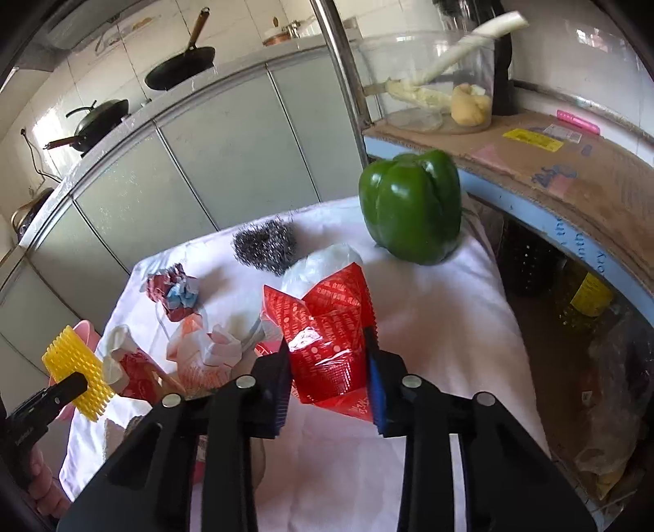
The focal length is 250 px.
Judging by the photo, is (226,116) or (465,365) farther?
(226,116)

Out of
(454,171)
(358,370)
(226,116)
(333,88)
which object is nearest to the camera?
(358,370)

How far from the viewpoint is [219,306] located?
24.4 cm

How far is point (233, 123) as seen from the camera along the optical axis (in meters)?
0.67

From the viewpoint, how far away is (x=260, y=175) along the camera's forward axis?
2.662ft

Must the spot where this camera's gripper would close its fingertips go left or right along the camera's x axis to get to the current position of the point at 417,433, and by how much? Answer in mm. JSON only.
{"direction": "right", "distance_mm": 23}

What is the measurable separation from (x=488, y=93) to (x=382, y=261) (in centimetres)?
33.3

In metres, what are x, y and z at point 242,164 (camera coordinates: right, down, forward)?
(-0.287, -0.355, 0.759)

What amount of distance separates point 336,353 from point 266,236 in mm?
176

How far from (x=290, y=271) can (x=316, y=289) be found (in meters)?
0.06

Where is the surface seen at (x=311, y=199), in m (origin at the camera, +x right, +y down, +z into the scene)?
(-0.064, -0.277, 0.958)

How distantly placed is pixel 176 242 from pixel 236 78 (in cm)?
59.7

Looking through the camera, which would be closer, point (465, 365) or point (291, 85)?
point (465, 365)

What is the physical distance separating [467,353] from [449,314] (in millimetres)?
33

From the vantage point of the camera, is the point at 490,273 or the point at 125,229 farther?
the point at 125,229

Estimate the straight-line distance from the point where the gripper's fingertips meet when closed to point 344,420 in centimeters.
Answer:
6.0

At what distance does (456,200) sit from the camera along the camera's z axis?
16.4 cm

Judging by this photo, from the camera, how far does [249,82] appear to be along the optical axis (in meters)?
0.61

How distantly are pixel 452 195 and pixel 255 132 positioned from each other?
759 mm

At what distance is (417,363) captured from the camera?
150mm

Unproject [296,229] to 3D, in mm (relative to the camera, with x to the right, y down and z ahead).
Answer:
(-34, -44, 274)

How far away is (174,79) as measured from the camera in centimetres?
61.1

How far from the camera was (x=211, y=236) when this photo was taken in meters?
0.32

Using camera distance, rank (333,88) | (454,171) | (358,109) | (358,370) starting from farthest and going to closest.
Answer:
1. (333,88)
2. (358,109)
3. (454,171)
4. (358,370)

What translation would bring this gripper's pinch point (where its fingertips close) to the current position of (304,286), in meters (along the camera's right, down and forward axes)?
(-0.016, -0.026, 0.033)

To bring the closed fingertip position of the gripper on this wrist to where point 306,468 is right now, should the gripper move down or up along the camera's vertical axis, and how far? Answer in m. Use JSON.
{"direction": "down", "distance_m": 0.088}

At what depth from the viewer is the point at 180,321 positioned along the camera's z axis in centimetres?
24.7
